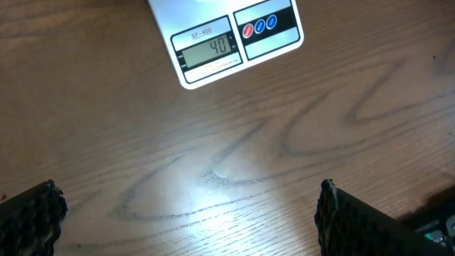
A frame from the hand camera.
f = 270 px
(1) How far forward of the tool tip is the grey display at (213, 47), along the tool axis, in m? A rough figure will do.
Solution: 0.22
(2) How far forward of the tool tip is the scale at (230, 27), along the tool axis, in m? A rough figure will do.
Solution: 0.23
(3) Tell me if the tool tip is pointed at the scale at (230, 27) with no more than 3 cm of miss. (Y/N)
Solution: N
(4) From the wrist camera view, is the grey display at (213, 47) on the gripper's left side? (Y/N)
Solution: N
